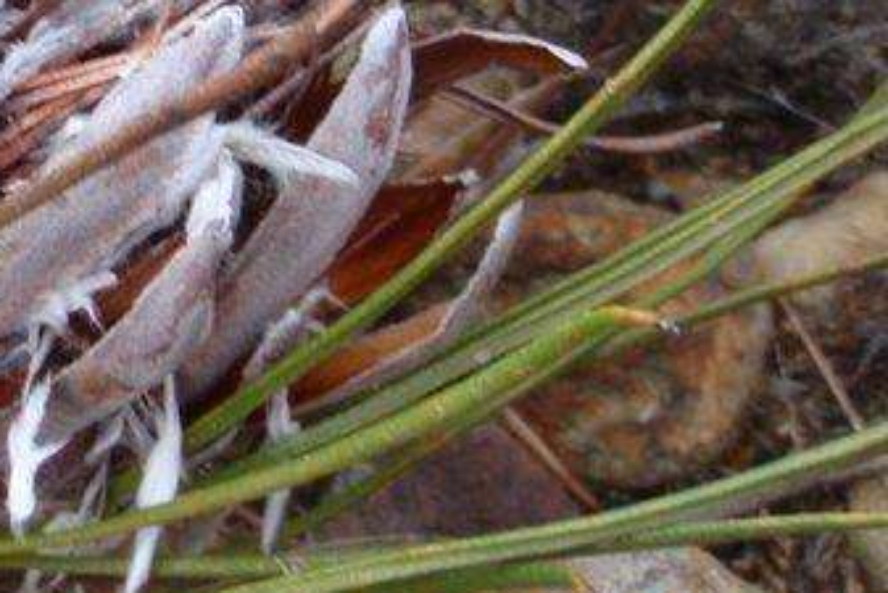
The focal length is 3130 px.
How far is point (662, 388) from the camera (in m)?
0.320
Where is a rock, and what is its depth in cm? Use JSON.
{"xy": [646, 383], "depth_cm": 32.0}
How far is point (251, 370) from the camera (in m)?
0.253
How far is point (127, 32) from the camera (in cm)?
24.8
